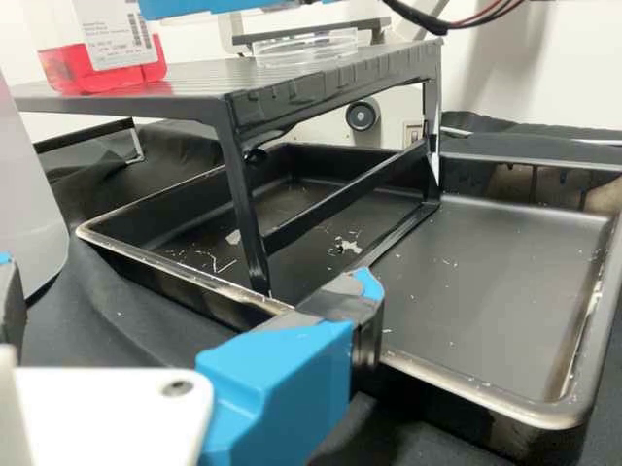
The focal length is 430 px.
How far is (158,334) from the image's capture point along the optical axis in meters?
0.277

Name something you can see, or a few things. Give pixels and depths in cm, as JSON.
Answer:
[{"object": "dark tray", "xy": [506, 292], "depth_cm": 29.0}]

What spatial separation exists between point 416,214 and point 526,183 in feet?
0.312

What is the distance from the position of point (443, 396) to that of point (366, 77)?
20.2 cm

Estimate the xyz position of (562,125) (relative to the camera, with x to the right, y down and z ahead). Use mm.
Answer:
(337, -145, 586)

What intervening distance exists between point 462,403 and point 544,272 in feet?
0.562

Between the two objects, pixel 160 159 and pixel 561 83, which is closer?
pixel 561 83

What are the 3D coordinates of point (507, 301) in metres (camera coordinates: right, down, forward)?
(0.128, 0.043, 0.282)

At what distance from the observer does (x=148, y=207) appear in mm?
416

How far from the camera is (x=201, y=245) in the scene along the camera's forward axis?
1.372ft

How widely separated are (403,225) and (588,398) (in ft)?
0.779

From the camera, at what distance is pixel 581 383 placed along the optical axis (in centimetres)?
16.4

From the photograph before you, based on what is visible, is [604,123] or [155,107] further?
[604,123]

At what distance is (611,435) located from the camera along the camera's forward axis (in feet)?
0.632

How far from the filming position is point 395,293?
30.5 centimetres

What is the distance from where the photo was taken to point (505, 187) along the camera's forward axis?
0.394 metres

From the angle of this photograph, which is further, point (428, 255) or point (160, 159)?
point (160, 159)

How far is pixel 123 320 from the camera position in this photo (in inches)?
11.15
